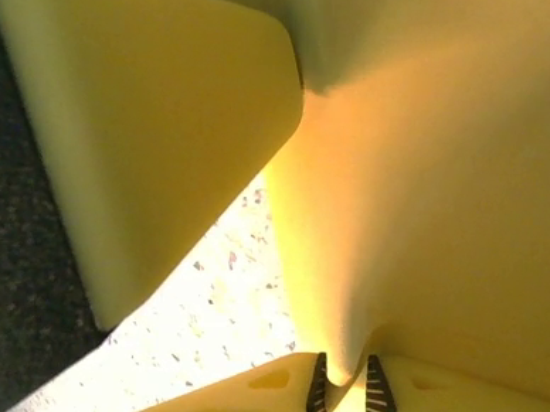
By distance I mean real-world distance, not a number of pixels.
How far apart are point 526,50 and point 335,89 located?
2.9 cm

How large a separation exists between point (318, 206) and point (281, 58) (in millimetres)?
27

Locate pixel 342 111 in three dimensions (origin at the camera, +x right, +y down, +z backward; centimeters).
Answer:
(1.0, -1.4, -7.8)

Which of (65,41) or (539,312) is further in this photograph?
(539,312)

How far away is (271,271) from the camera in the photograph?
10.6 centimetres

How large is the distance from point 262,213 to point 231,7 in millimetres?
45

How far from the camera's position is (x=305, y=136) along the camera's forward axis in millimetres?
86

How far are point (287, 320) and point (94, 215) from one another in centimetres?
6.5

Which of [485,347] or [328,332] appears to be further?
[328,332]

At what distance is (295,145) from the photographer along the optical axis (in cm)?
8.9

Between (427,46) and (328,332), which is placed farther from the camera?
(328,332)

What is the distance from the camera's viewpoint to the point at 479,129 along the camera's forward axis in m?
0.064

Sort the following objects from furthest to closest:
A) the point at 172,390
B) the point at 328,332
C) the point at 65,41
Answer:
the point at 172,390 → the point at 328,332 → the point at 65,41

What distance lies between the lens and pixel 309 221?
0.092 meters

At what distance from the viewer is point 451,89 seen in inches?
2.54

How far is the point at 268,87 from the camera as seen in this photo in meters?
0.068

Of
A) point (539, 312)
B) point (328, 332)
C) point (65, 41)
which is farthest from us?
point (328, 332)

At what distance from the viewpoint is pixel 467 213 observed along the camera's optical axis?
6.9 cm

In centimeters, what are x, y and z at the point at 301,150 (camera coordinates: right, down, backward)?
(0.4, -0.9, -8.8)

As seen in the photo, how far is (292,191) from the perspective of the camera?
93 millimetres

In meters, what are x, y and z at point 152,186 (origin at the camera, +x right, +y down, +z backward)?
(-0.011, -0.002, -0.052)
